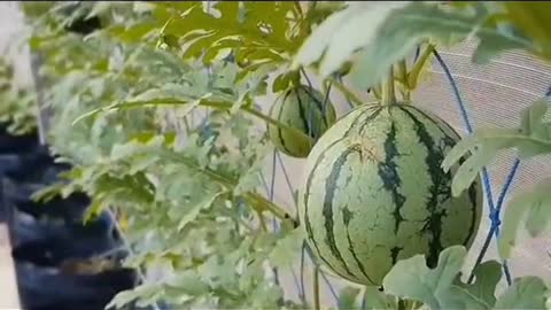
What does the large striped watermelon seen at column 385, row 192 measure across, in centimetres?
Close to 19.3 cm.
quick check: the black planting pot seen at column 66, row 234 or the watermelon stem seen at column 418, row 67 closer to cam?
Should be the watermelon stem.
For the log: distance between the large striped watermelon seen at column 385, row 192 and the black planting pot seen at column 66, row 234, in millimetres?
It comes to 3278 mm.
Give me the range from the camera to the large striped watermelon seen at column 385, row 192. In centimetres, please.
I'd estimate 158.0 cm.
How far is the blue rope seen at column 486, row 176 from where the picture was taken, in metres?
Approximately 1.796 m.
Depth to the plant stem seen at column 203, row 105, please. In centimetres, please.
Looks like 186.8 cm.
